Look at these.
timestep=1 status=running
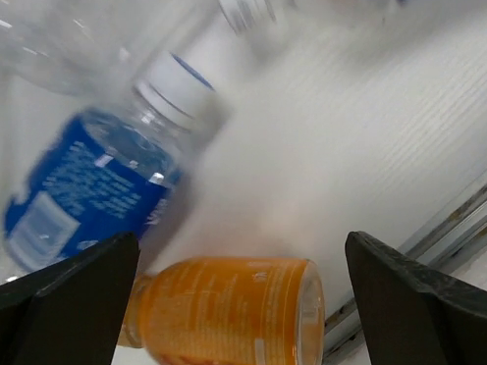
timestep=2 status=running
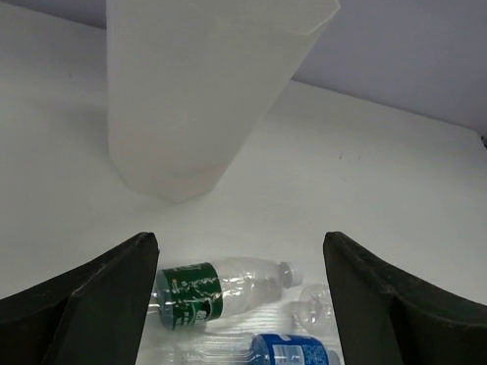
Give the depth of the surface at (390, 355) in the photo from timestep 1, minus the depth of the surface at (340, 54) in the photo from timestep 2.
-66 centimetres

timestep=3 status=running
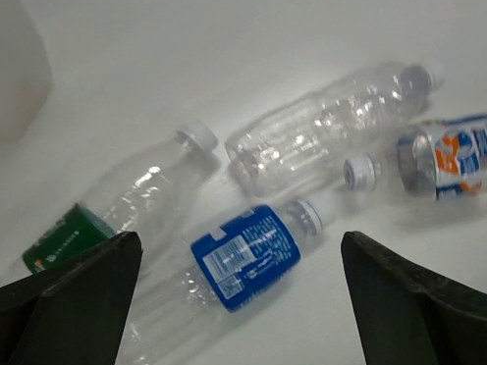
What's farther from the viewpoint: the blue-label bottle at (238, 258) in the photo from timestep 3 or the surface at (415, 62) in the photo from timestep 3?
The surface at (415, 62) in the photo from timestep 3

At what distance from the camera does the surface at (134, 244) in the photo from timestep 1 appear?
15 centimetres

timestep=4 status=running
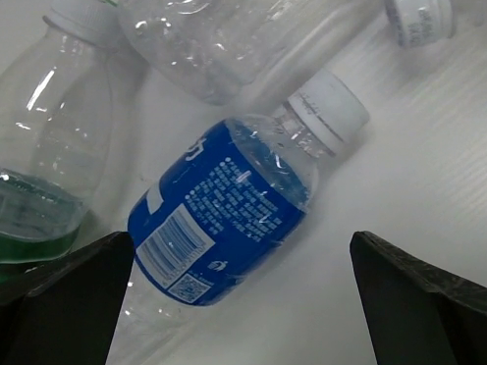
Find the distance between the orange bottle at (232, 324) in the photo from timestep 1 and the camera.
16 centimetres

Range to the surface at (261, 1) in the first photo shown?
15 centimetres

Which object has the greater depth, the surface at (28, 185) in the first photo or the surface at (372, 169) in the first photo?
The surface at (372, 169) in the first photo

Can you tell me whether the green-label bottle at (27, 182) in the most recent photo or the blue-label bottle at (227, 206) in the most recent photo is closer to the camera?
The blue-label bottle

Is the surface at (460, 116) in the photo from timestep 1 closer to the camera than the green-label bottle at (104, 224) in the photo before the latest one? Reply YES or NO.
YES

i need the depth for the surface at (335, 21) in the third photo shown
40 centimetres

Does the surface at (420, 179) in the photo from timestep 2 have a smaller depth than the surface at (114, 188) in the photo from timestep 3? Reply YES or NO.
NO

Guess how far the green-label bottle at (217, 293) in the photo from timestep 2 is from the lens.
39 centimetres

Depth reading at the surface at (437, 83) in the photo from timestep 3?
35 centimetres

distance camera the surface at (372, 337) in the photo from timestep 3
11 centimetres

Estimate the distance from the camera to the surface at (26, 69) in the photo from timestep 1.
21 centimetres

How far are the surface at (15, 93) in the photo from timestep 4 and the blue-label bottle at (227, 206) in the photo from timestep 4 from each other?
12 centimetres

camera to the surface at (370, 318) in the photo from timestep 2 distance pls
9 centimetres

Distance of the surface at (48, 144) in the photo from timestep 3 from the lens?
37 centimetres

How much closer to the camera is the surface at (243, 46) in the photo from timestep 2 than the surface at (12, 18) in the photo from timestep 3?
10 centimetres

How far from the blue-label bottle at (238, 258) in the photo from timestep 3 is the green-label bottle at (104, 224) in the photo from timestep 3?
10 centimetres

